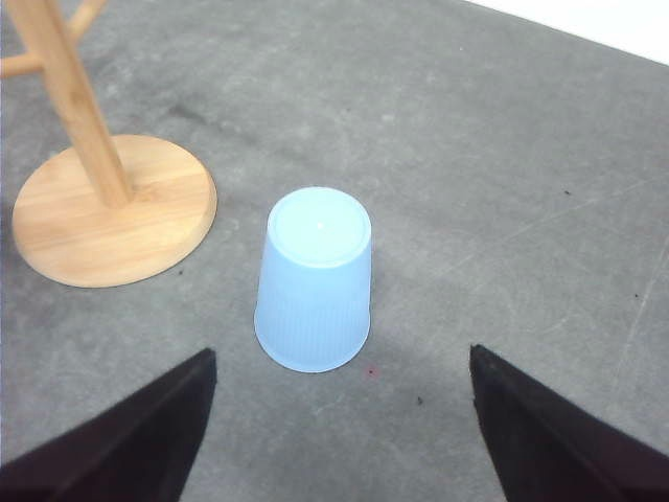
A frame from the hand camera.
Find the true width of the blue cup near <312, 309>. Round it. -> About 7cm.
